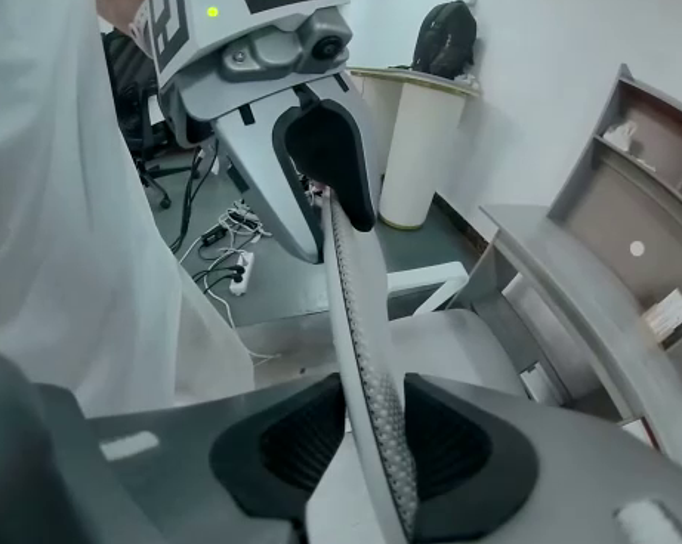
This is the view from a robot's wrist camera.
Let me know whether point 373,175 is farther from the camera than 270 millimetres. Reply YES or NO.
NO
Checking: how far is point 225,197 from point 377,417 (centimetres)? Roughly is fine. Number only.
150
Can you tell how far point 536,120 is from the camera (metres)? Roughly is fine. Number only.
0.61
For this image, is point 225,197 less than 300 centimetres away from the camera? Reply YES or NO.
YES
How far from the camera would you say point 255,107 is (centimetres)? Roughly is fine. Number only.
9
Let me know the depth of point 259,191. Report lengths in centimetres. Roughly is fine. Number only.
10
